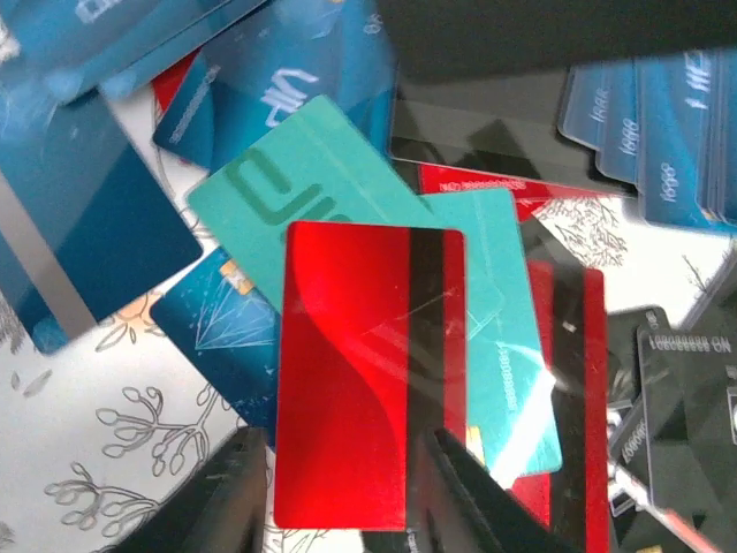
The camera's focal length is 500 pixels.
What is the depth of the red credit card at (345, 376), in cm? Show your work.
Physical size ≈ 5.4 cm
Edge pixels: (279, 374), (465, 380)
Size in pixels = sqrt((465 - 279)^2 + (380 - 374)^2) = 186 px
Depth = focal length * physical size / size in pixels = 500 * 5.4 / 186 = 14.5 cm
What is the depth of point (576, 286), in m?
0.155
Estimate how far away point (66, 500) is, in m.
0.134
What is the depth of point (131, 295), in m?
0.144
